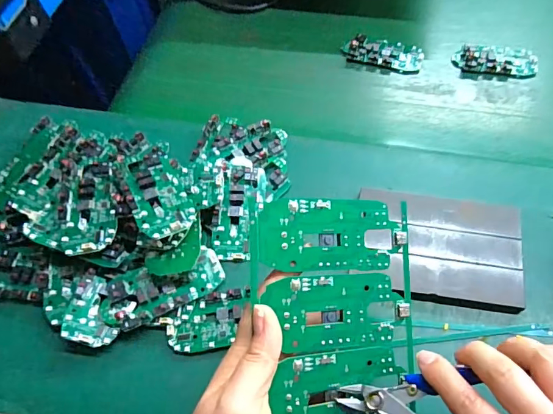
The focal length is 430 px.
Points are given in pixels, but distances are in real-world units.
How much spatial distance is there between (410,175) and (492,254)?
0.113 metres

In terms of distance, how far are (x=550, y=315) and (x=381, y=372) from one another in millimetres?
172

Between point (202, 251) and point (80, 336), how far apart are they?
11.2 cm

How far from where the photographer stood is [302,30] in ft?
1.823

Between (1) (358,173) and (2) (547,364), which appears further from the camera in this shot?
(1) (358,173)

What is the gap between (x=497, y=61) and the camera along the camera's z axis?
480mm

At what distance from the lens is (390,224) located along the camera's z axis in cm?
27.9

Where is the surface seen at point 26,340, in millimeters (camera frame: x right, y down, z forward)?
(-198, 110, 368)

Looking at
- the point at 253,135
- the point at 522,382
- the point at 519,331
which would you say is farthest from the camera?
the point at 253,135

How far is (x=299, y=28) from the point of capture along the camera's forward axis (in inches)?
21.98

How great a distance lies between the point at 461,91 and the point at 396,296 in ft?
0.996

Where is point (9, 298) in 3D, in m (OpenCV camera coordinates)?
(-0.220, 0.079, 0.387)

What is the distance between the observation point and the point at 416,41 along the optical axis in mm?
523

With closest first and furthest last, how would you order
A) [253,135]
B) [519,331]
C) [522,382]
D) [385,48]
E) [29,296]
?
[522,382] → [519,331] → [29,296] → [253,135] → [385,48]

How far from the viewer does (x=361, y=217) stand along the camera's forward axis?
274 millimetres

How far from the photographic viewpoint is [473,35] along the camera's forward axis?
51.6 centimetres

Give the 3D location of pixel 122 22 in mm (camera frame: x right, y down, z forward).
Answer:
(-248, -306, 779)

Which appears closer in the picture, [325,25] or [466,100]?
[466,100]

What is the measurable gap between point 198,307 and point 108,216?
0.353 feet

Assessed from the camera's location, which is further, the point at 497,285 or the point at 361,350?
the point at 497,285

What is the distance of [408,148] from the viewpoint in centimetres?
43.0

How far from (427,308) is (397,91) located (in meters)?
0.257

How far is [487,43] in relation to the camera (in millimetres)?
501
